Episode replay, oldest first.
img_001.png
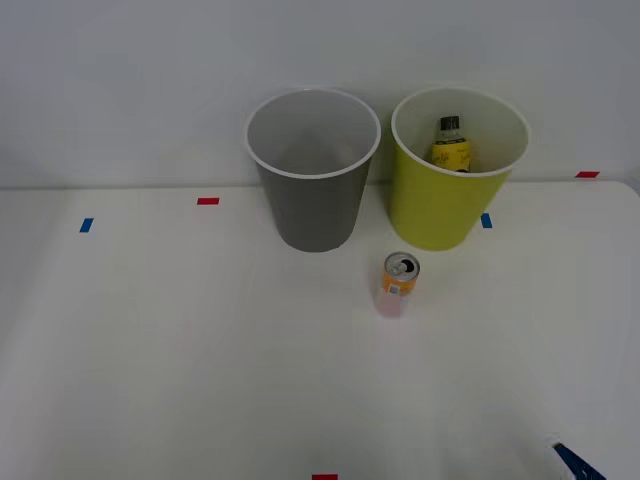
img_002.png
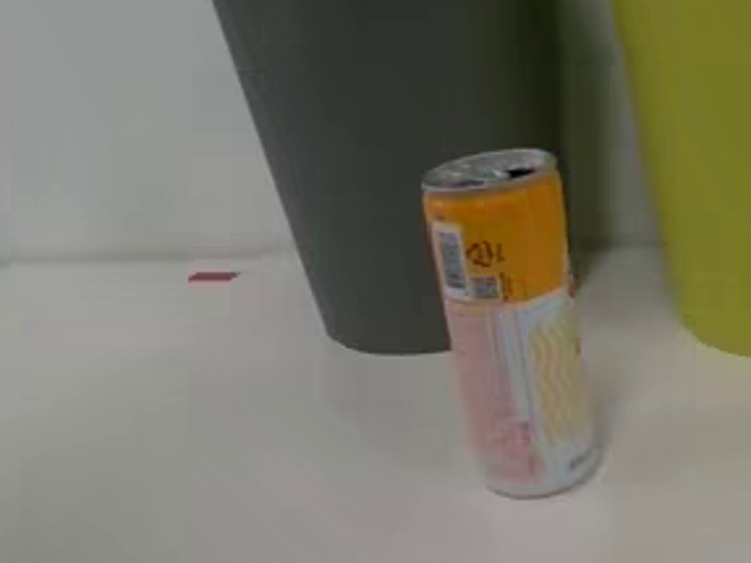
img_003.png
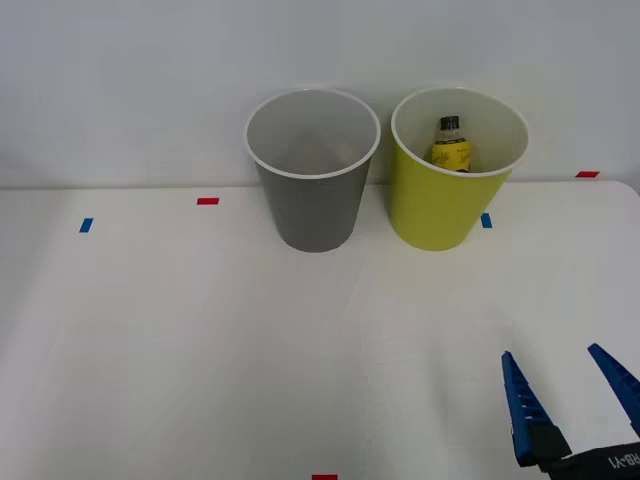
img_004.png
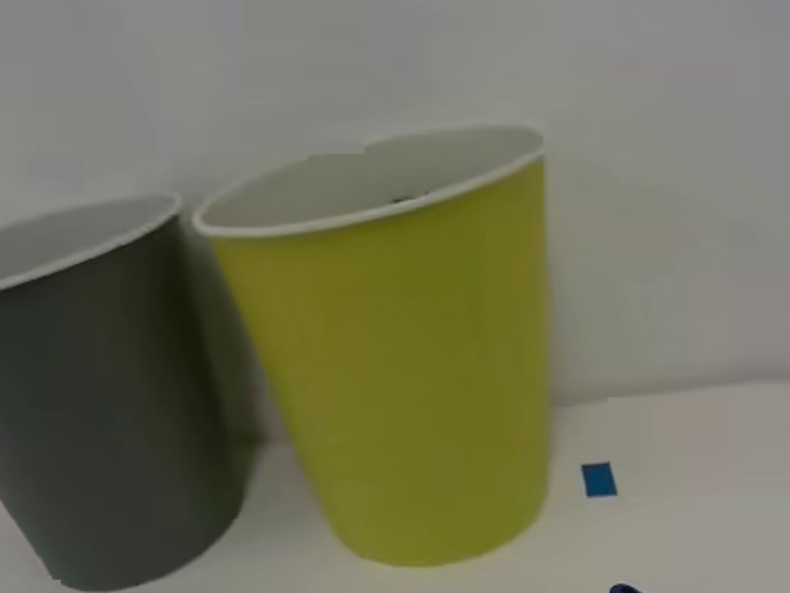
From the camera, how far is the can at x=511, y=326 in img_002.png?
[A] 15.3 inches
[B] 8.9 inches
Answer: A
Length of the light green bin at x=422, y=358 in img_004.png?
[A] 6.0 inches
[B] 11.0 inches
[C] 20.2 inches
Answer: B
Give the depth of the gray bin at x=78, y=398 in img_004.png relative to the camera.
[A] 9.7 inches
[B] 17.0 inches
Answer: B
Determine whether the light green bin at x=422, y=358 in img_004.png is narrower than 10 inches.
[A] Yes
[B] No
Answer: A
